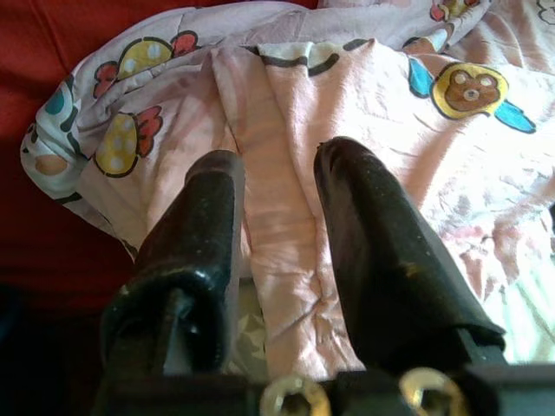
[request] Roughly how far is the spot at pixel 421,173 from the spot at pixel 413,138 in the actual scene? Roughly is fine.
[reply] Around 0.04m
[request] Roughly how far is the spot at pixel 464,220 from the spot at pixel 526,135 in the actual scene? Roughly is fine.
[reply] Around 0.11m
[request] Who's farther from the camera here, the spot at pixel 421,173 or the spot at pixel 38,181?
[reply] The spot at pixel 38,181
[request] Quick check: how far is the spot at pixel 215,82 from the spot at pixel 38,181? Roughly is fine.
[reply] Around 0.23m
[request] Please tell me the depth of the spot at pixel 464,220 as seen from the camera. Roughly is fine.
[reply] Around 0.29m
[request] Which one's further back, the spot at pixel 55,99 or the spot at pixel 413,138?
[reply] The spot at pixel 55,99
